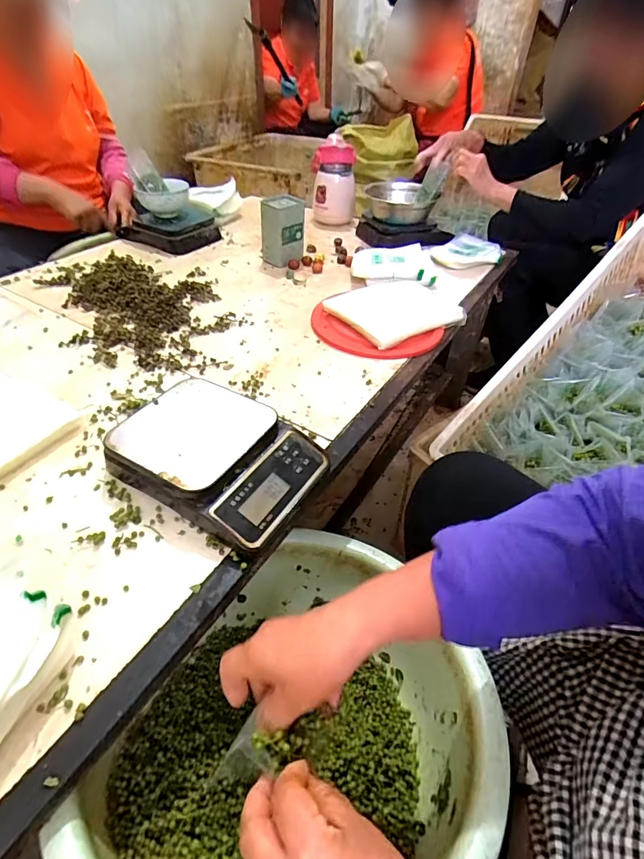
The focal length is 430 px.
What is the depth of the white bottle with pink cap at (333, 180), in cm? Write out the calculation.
Endpoints: (333, 133), (333, 226)
Real size ≈ 24.2 cm
Size in pixels = 226 − 133 = 93 px
Depth = focal length × real size ÷ size in pixels = 430 × 24.2 ÷ 93 = 111.9 cm
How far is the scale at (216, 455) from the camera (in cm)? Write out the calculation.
Endpoints: (137, 411), (297, 507)
Real size ≈ 20.9 cm
Size in pixels = √((297 − 137)² + (507 − 411)²) = 187 px
Depth = focal length × real size ÷ size in pixels = 430 × 20.9 ÷ 187 = 48.1 cm
